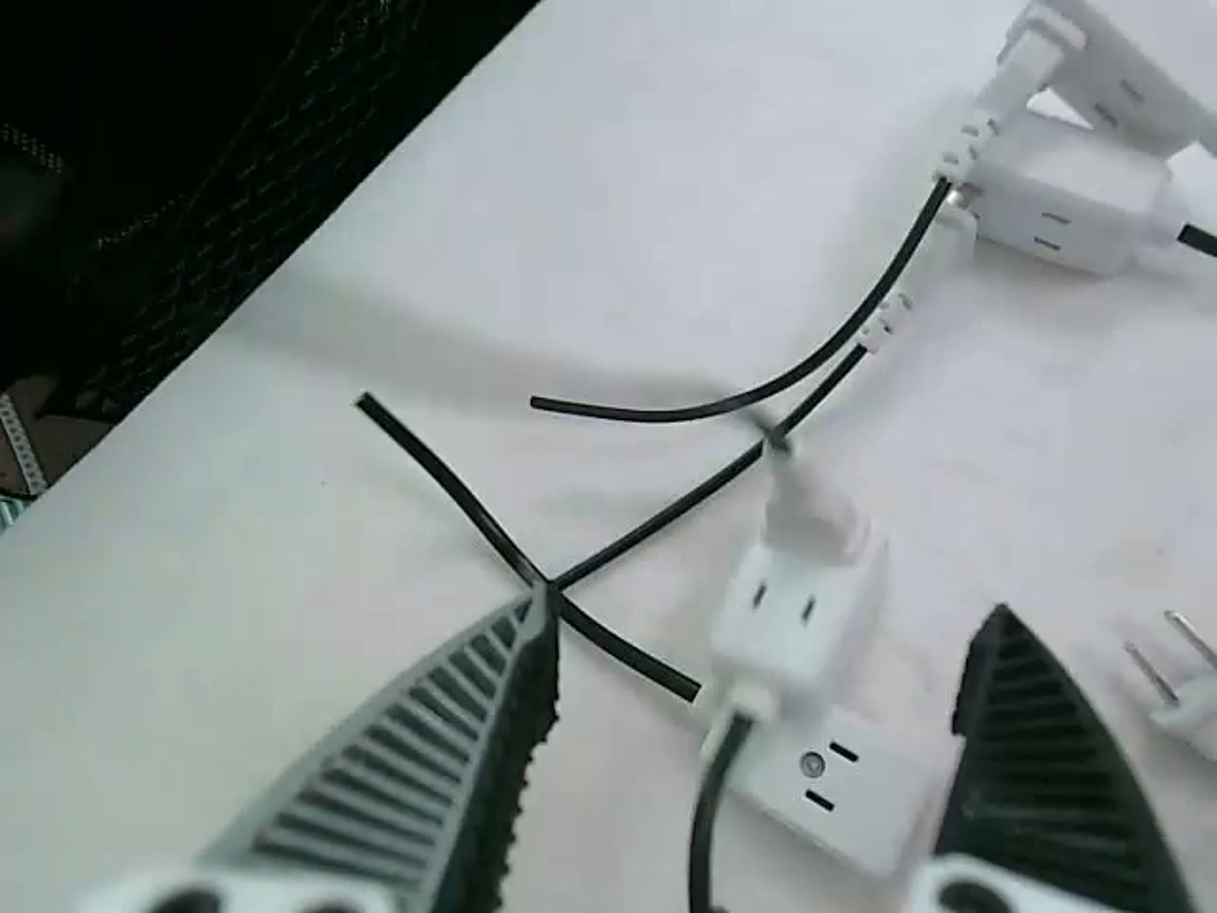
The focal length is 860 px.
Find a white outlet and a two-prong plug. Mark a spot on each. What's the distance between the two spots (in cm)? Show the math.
White outlet: at (826, 775), depth ~ 19.8 cm
Two-prong plug: at (1185, 714), depth ~ 19.3 cm
Gap across the image ~ 8.1 cm
Depth gap = 19.8 - 19.3 = 0.5 cm
Distance = sqrt(gap across the image**2 + depth gap**2) = sqrt(8.1**2 + 0.5**2) = 8.1 cm
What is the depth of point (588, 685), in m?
0.242
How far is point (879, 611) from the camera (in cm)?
22.2
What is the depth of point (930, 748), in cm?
21.0
